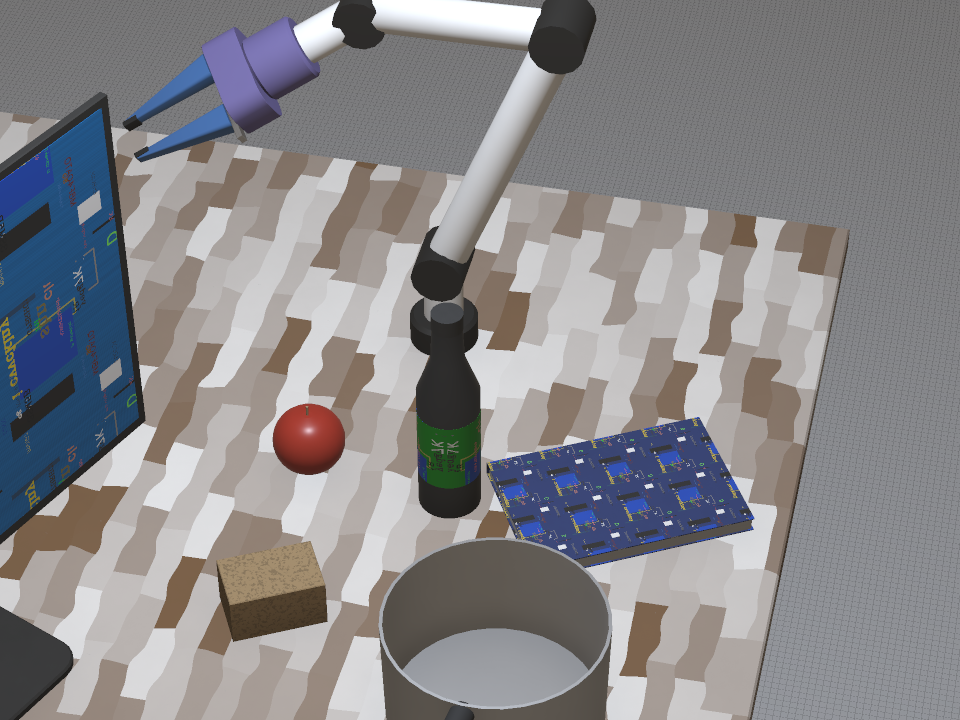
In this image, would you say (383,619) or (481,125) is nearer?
(383,619)

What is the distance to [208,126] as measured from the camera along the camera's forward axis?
261.0cm

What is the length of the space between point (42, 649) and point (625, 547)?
54.3cm

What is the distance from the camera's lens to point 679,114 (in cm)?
425.7

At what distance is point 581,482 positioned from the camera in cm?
254.4

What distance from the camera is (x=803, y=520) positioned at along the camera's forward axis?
3.566 meters

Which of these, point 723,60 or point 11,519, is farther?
point 723,60

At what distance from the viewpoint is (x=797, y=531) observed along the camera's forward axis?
3.551 metres

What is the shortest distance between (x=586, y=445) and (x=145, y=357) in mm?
468

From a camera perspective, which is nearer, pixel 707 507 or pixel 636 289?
pixel 707 507

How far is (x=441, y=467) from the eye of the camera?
2.486 metres

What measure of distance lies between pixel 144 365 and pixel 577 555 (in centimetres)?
51.7

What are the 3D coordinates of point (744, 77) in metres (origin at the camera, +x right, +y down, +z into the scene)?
(0.431, -0.460, 4.332)

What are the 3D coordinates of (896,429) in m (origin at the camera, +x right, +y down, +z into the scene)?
(0.579, 0.097, 3.700)

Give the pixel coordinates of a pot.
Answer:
(495, 635)

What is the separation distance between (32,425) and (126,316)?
13.4 centimetres

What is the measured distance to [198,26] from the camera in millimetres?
4448

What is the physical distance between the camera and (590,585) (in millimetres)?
2316

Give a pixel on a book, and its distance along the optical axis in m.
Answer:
[622,494], 2.531 m
